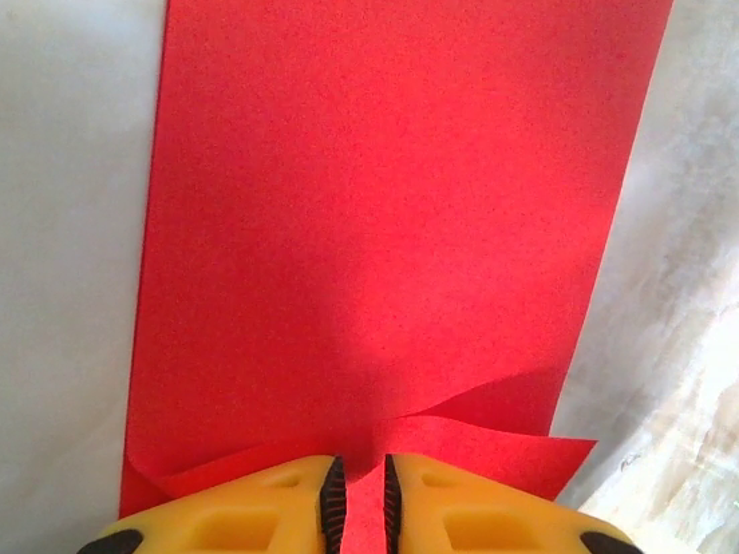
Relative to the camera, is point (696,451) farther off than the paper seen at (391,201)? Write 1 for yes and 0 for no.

1

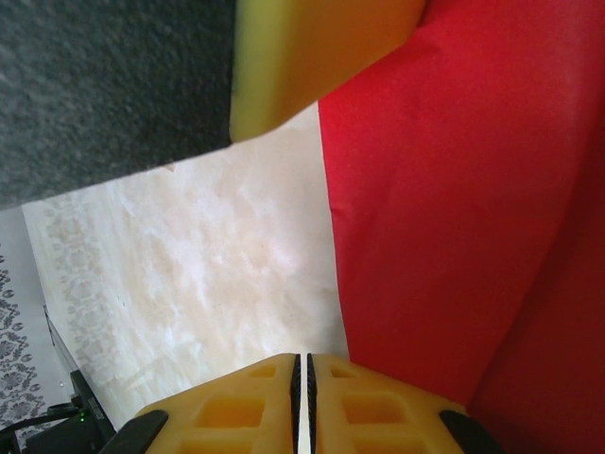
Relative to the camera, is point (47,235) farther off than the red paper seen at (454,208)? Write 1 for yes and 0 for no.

1

